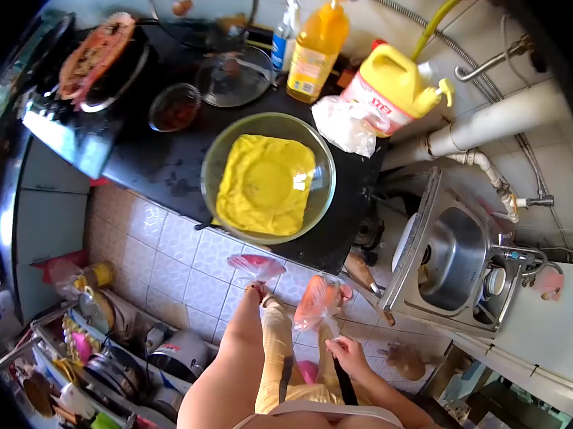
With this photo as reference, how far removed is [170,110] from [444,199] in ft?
2.489

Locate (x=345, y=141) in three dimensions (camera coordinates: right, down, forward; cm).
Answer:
(12.8, -16.1, 45.5)

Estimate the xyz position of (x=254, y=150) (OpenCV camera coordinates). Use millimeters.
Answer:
(-68, -133, 445)

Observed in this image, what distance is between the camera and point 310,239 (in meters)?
0.466

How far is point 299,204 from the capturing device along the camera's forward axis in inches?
17.75

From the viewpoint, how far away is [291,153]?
44.8 cm

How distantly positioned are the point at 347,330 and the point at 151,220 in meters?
1.372

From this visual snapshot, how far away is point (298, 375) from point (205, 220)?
1.844 feet

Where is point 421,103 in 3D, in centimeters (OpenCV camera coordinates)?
(22.8, -19.8, 29.4)

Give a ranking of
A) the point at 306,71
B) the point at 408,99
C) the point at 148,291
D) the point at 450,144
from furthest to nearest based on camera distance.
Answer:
1. the point at 148,291
2. the point at 450,144
3. the point at 306,71
4. the point at 408,99

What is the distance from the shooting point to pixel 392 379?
49.18 inches

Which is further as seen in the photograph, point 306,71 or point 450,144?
point 450,144

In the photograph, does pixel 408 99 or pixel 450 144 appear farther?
pixel 450 144

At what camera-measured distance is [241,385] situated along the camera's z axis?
0.826ft

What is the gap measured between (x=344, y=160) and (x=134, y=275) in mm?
1349

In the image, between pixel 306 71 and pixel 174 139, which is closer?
pixel 306 71

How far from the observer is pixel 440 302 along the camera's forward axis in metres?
0.585

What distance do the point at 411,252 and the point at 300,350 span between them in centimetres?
109.0

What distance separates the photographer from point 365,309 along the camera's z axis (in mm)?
1258

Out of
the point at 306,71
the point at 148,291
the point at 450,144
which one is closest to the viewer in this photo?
the point at 306,71

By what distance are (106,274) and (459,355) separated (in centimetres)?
323.5

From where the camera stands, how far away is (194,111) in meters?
0.437

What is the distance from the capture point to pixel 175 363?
95.5cm
